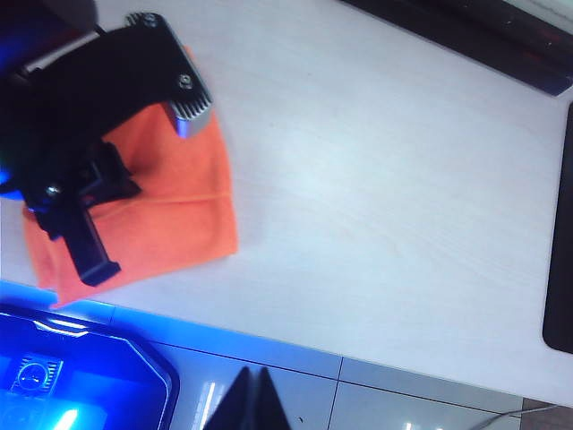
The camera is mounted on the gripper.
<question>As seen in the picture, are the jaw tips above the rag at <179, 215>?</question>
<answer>No.</answer>
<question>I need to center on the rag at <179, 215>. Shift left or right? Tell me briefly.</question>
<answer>To bring the tool in line with the rag at <179, 215>, nudge it left.</answer>
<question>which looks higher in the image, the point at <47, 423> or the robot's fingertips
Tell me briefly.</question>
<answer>In the image, the robot's fingertips appear higher than the point at <47, 423>.</answer>
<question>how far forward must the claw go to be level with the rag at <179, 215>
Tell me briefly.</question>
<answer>Looking down the gripper's axis, the fingertips are behind the rag at <179, 215> by 214 millimeters.</answer>
